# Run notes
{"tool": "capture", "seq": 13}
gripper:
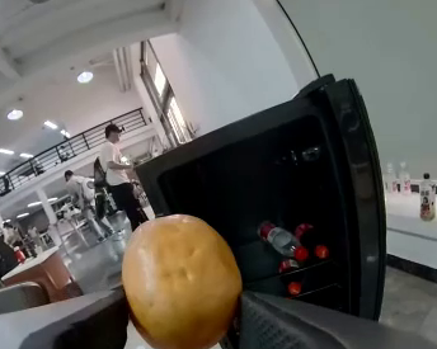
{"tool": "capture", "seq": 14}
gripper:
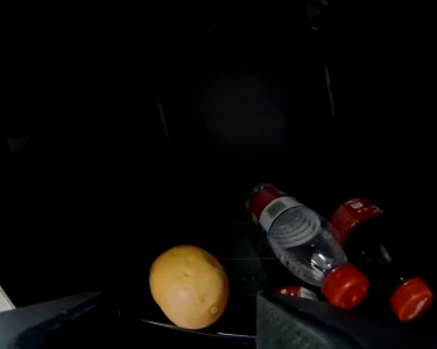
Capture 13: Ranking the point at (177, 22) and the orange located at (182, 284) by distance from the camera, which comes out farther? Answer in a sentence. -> Comparing the orange located at (182, 284) and the point at (177, 22), the more distant object is the point at (177, 22).
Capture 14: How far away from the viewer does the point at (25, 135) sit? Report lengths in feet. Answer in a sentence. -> The camera is separated from the point at (25, 135) by 0.4 ft.
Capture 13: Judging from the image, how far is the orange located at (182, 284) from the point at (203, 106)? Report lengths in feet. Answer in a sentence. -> The distance separating the orange located at (182, 284) and the point at (203, 106) is roughly 9.4 ft.
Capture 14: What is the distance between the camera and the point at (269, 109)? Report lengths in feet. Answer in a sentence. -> The point at (269, 109) sits 1.0 ft from the camera.
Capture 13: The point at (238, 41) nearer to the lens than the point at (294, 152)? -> No.
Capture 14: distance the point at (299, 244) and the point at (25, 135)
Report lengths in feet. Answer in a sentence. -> The distance of the point at (299, 244) from the point at (25, 135) is about 0.9 ft.
